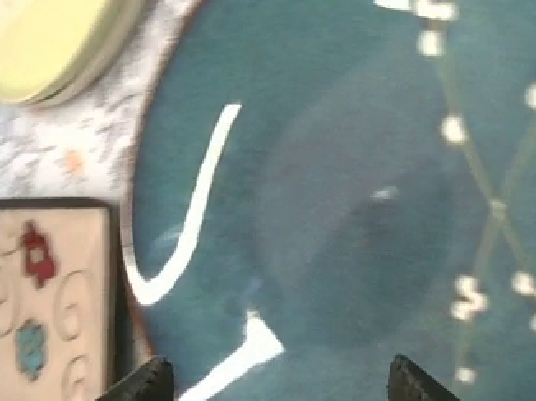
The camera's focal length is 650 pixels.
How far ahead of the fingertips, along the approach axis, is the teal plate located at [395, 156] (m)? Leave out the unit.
0.102
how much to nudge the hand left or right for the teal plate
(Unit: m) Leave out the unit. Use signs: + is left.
-0.040
